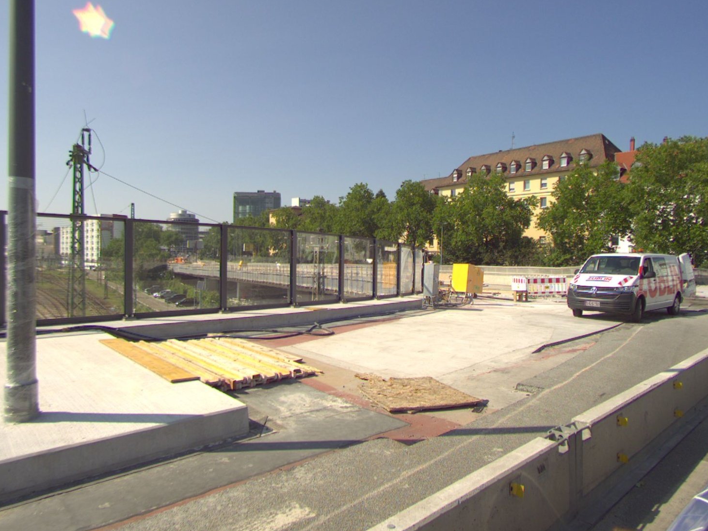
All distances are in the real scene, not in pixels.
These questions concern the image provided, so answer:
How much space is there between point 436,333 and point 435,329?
47cm

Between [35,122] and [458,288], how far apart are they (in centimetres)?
1637

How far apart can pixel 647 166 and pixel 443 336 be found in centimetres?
6075

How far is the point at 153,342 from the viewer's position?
23.9 feet

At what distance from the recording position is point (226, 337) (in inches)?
334

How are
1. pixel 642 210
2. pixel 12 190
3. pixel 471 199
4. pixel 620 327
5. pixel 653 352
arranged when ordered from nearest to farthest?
1. pixel 12 190
2. pixel 653 352
3. pixel 620 327
4. pixel 642 210
5. pixel 471 199

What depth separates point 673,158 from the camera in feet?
194

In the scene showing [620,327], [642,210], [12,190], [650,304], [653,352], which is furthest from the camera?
[642,210]

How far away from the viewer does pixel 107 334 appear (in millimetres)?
7187

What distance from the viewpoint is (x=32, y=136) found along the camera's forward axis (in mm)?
3724

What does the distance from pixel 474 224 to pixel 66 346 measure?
234 ft

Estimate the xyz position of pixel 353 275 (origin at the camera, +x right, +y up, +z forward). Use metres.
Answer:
(-0.11, -0.85, 41.30)

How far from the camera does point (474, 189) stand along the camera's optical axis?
7864cm

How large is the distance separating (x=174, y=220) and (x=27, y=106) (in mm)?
5687

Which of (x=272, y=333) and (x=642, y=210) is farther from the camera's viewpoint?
(x=642, y=210)

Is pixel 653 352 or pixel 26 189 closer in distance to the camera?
pixel 26 189

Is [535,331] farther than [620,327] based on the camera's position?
No

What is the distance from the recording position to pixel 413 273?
60.9ft

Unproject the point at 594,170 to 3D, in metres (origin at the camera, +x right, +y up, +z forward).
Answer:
(31.75, 12.13, 65.92)

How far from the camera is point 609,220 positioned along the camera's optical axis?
201 ft

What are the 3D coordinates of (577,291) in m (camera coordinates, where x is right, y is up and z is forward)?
(6.60, -0.74, 14.76)

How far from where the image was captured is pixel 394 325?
435 inches

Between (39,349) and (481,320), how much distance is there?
10.0 meters
